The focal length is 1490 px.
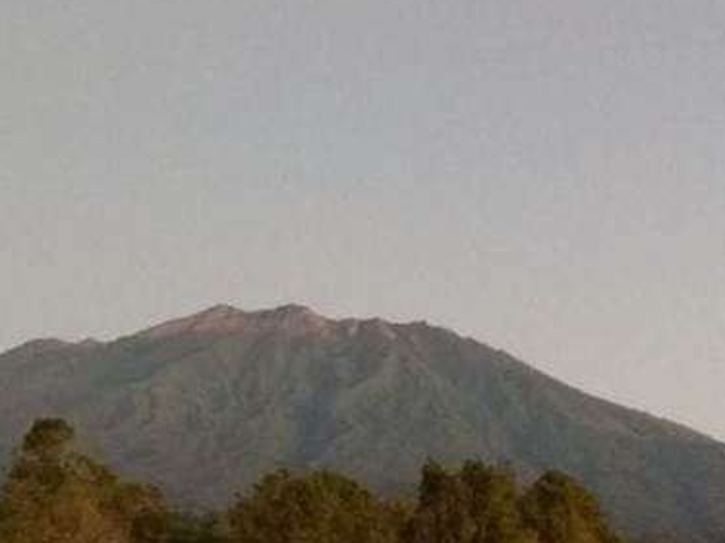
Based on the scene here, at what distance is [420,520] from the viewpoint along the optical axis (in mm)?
54483

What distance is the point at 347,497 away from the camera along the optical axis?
59147 millimetres

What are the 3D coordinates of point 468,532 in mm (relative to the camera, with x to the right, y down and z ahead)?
(3755, 9249, 53184)

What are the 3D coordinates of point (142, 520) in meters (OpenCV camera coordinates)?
(-8.67, 9.80, 58.37)

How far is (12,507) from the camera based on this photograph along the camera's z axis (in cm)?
4959

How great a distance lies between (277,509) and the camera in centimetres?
5788

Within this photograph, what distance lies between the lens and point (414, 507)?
2289 inches

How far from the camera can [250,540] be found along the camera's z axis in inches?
2264

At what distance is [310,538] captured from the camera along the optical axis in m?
56.5

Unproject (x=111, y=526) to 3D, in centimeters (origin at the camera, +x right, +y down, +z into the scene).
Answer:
(-868, 881, 5125)

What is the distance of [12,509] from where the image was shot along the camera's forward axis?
163ft

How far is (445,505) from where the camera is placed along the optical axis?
54.3 m
